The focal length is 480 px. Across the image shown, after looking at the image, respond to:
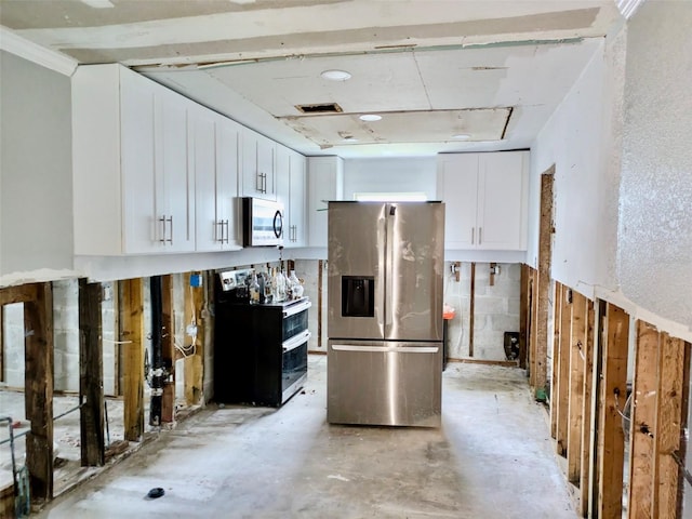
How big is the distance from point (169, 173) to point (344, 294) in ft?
5.43

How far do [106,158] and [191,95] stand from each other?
2.55 ft

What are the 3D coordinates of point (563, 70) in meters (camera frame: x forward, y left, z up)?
(2.51, -1.15, 0.99)

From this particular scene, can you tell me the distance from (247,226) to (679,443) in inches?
121

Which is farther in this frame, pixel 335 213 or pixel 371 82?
pixel 335 213

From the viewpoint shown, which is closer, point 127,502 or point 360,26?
point 360,26

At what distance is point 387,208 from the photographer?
3805 millimetres

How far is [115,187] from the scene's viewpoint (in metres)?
2.57

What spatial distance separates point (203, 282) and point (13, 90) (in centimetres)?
227

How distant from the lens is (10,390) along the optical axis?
4.83 m

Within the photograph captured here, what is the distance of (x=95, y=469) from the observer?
3.06 m

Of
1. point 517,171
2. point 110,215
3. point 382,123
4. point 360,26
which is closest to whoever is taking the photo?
point 360,26

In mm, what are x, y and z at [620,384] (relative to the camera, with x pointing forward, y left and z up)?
(2146, -1232, -562)

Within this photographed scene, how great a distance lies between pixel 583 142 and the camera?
8.13 feet

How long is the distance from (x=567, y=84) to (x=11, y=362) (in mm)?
5557

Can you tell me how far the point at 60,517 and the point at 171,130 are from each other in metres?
2.26

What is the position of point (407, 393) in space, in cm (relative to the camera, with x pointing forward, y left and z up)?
(383, -49, -107)

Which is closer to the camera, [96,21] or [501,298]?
[96,21]

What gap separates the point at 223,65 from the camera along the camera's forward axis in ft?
8.18

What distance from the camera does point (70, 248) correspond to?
2629 millimetres

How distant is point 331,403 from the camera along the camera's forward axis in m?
3.90

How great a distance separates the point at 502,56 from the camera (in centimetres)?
230

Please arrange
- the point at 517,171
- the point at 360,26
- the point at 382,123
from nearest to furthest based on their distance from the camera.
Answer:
the point at 360,26
the point at 382,123
the point at 517,171
